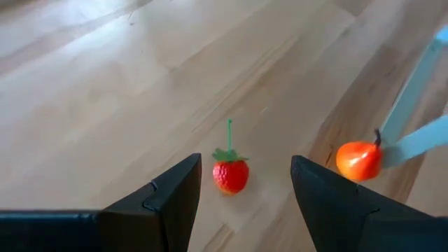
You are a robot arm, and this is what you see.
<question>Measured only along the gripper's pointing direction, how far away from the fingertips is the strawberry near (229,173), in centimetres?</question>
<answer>4.1 centimetres in the pointing direction.</answer>
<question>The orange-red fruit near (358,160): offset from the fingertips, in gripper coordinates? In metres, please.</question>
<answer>You'd move 0.089 metres to the right, 0.025 metres down and 0.053 metres forward.</answer>
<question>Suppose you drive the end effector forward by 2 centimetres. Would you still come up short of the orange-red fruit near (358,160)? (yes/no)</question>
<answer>Yes.</answer>
